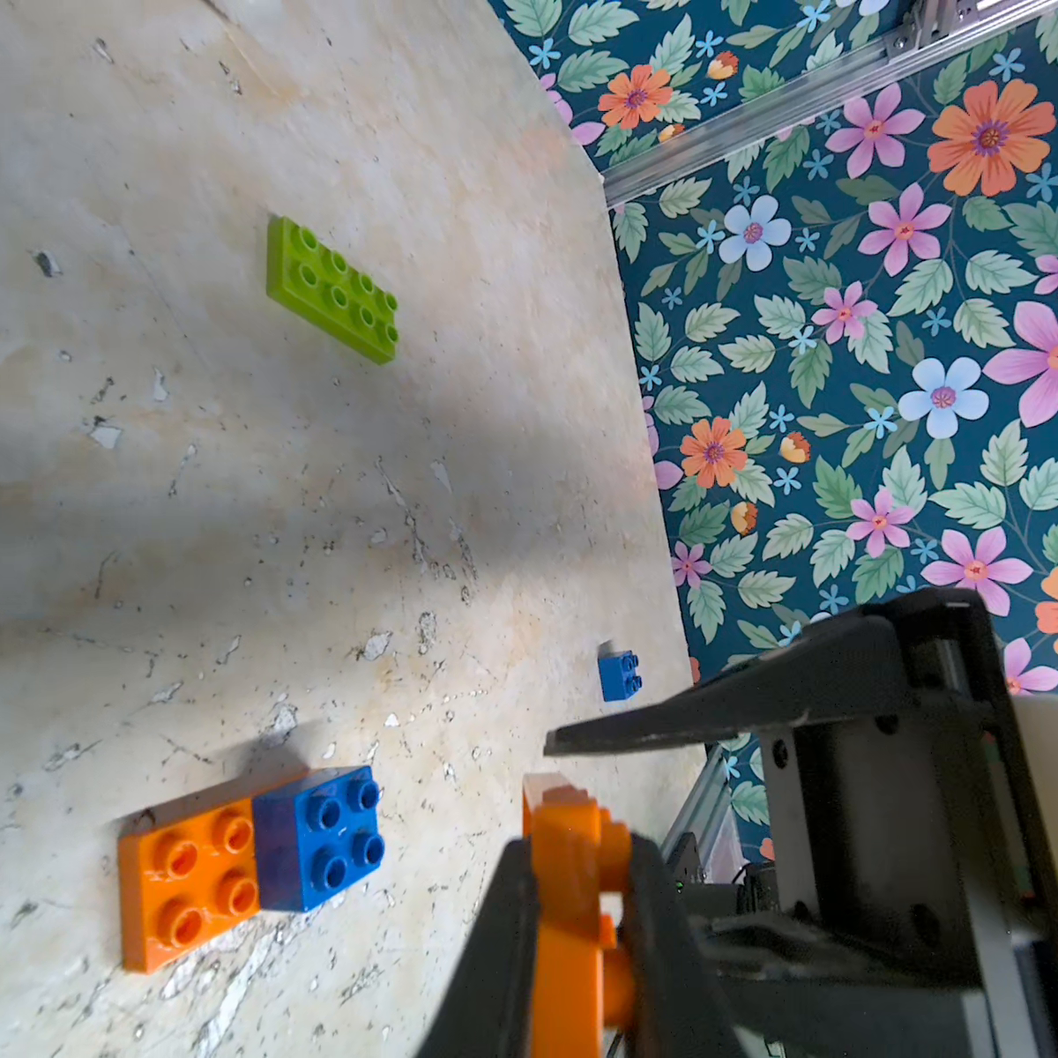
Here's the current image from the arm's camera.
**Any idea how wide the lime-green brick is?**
~3.1cm.

